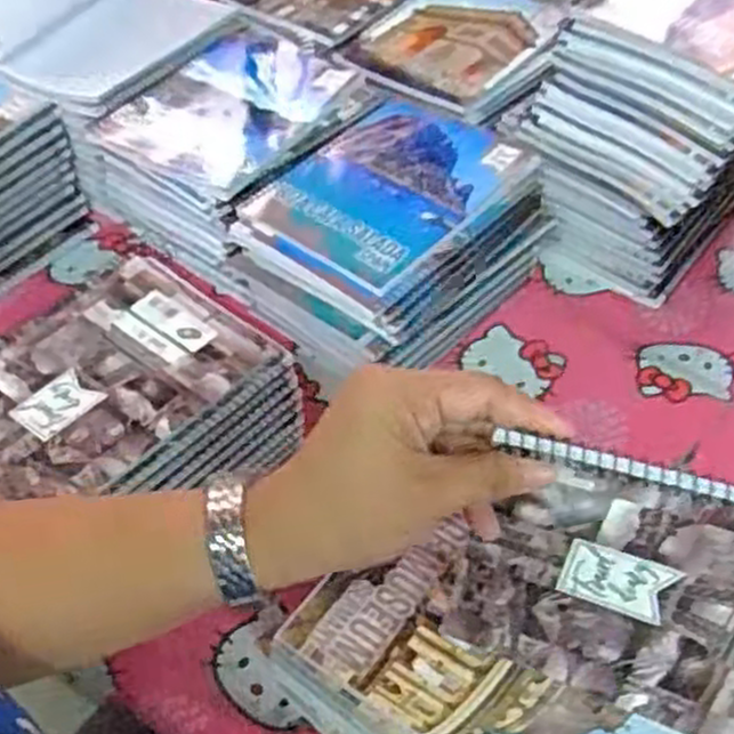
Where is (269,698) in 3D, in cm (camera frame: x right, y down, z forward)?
(-6.1, 20.9, 55.2)

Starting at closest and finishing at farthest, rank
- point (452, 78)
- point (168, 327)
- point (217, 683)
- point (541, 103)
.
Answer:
point (217, 683) < point (168, 327) < point (541, 103) < point (452, 78)

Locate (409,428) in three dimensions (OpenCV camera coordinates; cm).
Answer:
(1.7, 2.5, 35.4)

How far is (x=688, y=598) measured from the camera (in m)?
0.39

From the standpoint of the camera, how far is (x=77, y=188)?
851 millimetres

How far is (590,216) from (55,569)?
21.64 inches

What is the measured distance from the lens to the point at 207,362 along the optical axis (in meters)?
0.60

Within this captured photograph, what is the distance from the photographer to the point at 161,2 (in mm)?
927

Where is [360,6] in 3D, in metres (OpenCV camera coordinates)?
(-0.006, -0.345, 0.907)

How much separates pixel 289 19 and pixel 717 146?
1.464 feet

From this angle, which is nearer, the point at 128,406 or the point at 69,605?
the point at 69,605

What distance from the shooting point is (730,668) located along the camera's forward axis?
0.40 metres

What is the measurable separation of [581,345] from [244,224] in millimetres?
293

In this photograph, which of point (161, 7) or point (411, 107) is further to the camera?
point (161, 7)

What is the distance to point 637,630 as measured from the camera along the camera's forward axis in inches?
16.24

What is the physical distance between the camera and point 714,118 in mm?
632

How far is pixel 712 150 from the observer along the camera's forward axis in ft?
2.11

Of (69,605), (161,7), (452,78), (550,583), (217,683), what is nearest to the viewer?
(69,605)

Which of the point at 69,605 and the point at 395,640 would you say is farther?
the point at 395,640

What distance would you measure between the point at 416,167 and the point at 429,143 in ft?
0.10

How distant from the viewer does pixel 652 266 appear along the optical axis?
76.8cm

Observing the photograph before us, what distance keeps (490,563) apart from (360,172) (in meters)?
0.40

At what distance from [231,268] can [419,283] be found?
18.1 cm
